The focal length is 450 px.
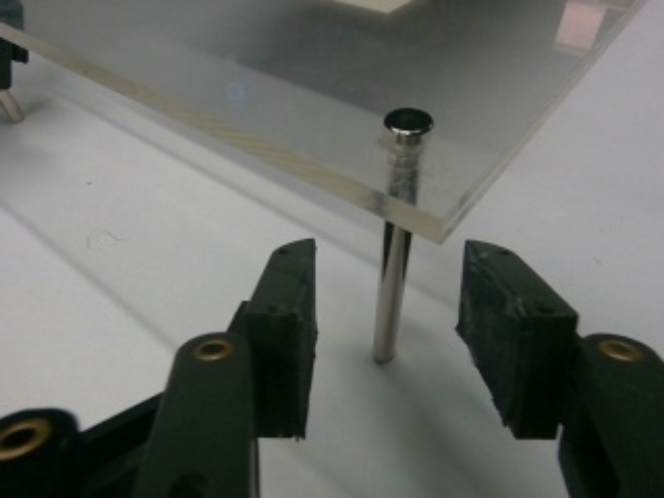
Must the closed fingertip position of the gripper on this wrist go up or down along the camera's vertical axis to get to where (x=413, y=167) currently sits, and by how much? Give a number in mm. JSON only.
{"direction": "up", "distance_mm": 21}

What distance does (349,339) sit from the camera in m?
0.125

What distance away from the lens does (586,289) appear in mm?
122

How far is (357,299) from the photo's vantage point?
0.435 ft

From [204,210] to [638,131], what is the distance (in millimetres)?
157

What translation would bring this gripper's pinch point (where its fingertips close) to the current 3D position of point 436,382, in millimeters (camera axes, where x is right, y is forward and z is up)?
(13, 3, -26)

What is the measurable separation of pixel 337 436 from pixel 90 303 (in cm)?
9.2

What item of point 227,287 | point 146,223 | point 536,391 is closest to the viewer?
point 536,391

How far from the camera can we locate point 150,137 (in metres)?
0.196

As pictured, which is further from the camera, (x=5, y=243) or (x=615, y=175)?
(x=5, y=243)

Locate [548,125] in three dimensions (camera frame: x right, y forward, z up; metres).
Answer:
(0.080, 0.162, 0.045)

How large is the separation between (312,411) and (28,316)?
102 millimetres

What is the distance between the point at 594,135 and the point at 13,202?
0.224m

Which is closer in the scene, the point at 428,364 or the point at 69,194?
the point at 428,364

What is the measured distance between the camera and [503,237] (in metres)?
0.137

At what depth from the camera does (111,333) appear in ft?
0.461

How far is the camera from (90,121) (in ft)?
0.692

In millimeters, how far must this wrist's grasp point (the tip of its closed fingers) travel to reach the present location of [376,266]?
27

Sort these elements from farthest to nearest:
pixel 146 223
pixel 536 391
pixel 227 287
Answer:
pixel 146 223 > pixel 227 287 > pixel 536 391

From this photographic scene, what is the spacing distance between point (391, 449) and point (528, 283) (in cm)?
5.7

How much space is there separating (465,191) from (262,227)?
10.1 centimetres

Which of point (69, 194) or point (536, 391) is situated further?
point (69, 194)

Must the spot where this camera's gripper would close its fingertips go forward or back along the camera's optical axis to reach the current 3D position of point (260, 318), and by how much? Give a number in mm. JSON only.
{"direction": "back", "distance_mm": 38}

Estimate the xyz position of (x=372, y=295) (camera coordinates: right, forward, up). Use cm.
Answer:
(1.2, 13.3, -1.4)

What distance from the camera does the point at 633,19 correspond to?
18.9 centimetres

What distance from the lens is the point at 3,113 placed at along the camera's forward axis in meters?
0.228

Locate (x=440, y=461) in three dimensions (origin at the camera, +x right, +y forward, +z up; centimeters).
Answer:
(2.5, 10.3, -5.0)
